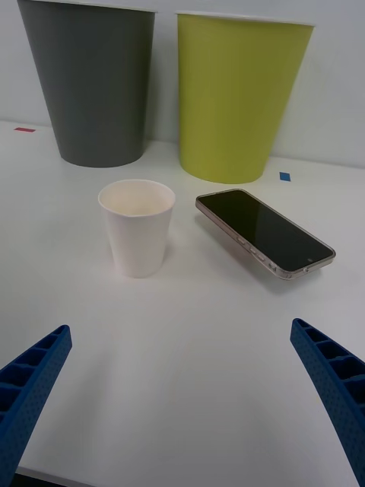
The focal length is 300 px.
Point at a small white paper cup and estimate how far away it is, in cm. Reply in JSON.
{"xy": [138, 226], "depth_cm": 26.0}
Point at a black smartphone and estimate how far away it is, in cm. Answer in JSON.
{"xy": [265, 232], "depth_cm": 33.0}
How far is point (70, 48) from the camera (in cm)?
40.4
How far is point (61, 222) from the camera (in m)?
0.381
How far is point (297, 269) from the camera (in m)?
0.281
